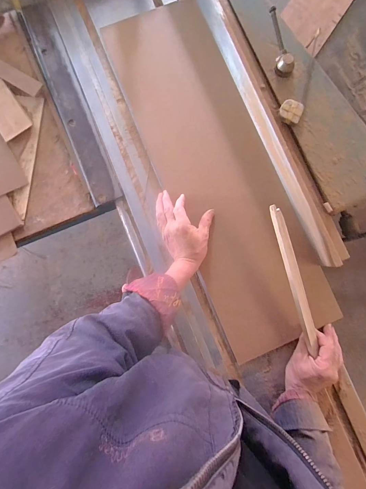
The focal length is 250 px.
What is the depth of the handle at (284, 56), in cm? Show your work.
Edges: (274, 6), (281, 77)
Actual size ≈ 14.6 cm
Apparent size = √((281 - 274)² + (77 - 6)²) = 71 px
Depth = focal length · actual size / apparent size = 250 · 14.6 / 71 = 51.4 cm
